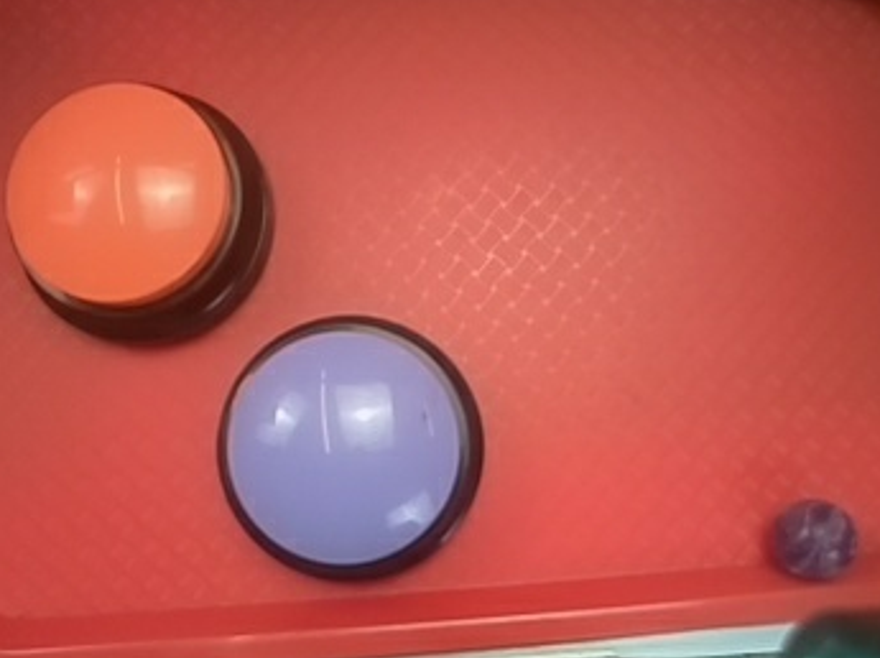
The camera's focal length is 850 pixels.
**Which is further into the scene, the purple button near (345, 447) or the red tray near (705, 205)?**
The red tray.

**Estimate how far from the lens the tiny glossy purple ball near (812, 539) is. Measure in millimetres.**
267 millimetres.

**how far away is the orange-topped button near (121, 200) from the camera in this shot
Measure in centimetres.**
25.7 centimetres.

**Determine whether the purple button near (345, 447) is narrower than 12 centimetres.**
Yes.

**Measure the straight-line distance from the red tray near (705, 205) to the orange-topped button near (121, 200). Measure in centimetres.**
19.7 centimetres.

